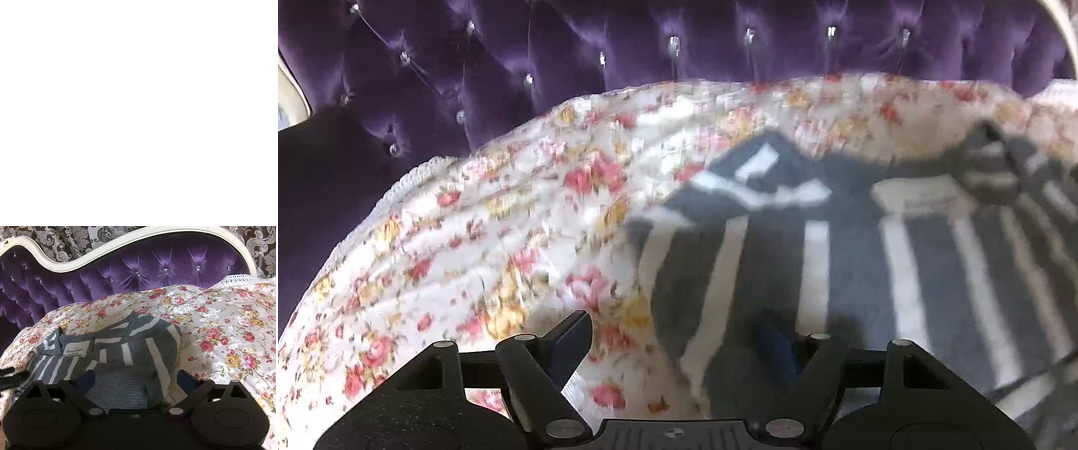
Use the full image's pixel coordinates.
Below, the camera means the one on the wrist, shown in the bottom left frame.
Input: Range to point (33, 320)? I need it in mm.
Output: About 566 millimetres
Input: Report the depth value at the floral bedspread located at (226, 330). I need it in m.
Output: About 0.206 metres
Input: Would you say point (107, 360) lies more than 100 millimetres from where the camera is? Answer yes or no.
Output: Yes
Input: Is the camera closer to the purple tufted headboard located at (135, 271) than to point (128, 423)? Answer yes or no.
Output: No
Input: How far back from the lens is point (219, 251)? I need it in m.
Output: About 0.281 metres
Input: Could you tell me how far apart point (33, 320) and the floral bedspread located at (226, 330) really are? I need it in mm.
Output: About 799 millimetres
